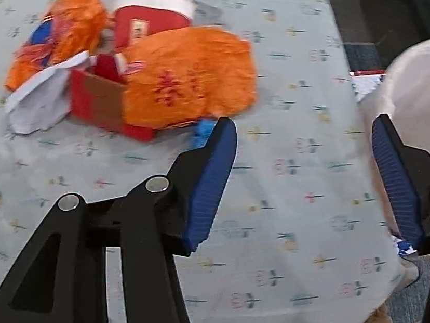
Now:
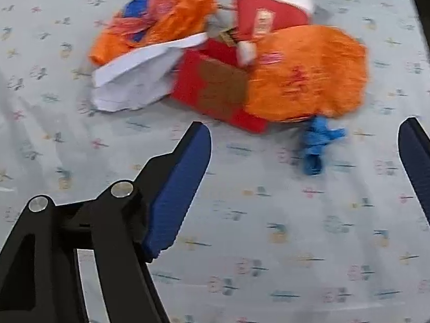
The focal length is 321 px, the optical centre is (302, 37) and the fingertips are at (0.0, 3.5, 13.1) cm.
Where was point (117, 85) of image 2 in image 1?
[26, 109]
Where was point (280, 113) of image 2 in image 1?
[158, 120]
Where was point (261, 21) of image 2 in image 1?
[137, 31]
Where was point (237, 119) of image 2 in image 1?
[128, 129]
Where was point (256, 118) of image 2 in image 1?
[138, 127]
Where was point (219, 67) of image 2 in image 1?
[99, 82]
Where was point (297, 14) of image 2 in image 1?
[174, 18]
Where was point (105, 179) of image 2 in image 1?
[28, 195]
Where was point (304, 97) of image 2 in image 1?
[182, 102]
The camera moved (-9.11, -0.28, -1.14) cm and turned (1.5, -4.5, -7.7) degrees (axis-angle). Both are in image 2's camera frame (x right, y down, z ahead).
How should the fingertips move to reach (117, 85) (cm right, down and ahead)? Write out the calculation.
In image 1: (26, 109)
Lens distortion: too large to triangulate
Estimated depth ≈ 24.4 cm
Right of the camera ≈ -16.1 cm
Down from the camera ≈ 4.2 cm
Offset = (right, down, depth) − fingertips = (-16.1, 4.2, 24.4) − (0.0, 3.5, 13.1) = (-16.1, 0.7, 11.3) cm
Between the fingers? no
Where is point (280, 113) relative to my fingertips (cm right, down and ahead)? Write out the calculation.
In image 1: (158, 120)
Lens distortion: too large to triangulate
Estimated depth ≈ 26.1 cm
Right of the camera = (x − centre x) × depth ÷ focal length = (280 − 302) × 26.1 ÷ 321 = -1.8 cm
Down from the camera = (y − centre y) × depth ÷ focal length = (113 − 37) × 26.1 ÷ 321 = 6.2 cm
Offset = (right, down, depth) − fingertips = (-1.8, 6.2, 26.1) − (0.0, 3.5, 13.1) = (-1.8, 2.7, 13.0) cm
Between the fingers? no
